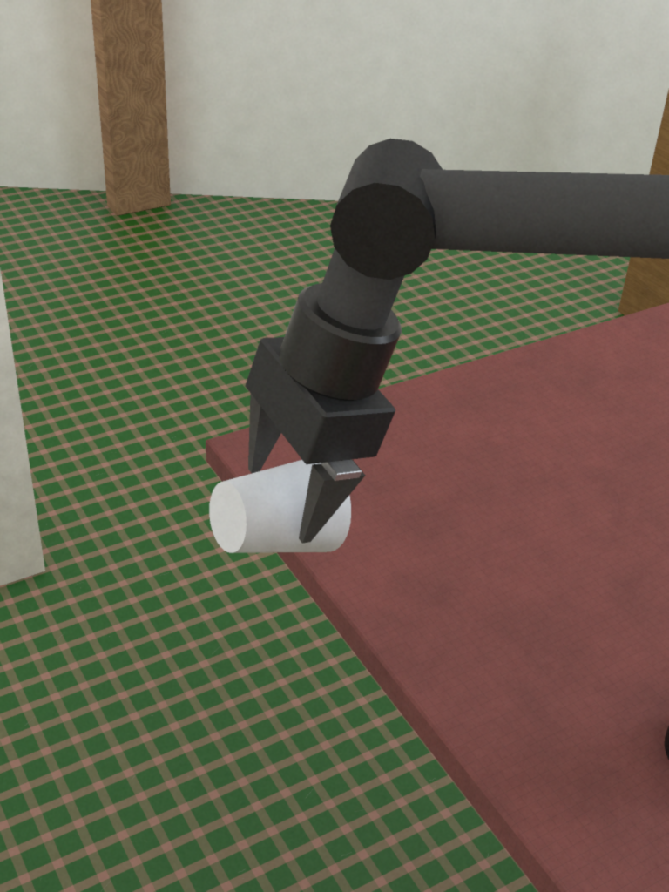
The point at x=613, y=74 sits 349cm from the camera.
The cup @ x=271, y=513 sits 76cm from the camera.
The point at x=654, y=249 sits 62cm from the camera.
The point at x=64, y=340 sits 300cm from the camera.
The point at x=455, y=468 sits 113cm from the camera.
